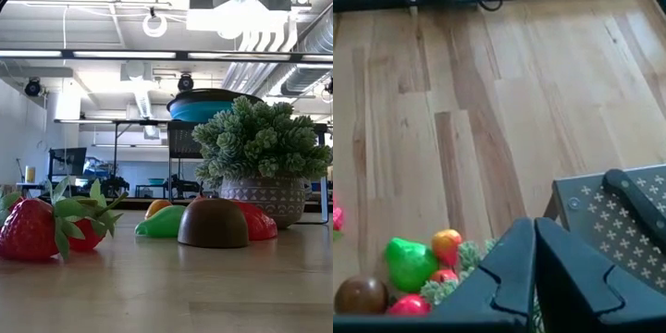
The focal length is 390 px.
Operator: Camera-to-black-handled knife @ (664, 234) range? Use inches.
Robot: 11.1
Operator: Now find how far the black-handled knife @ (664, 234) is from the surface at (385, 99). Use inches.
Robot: 15.1
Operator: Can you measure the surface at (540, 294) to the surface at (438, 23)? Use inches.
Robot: 22.6
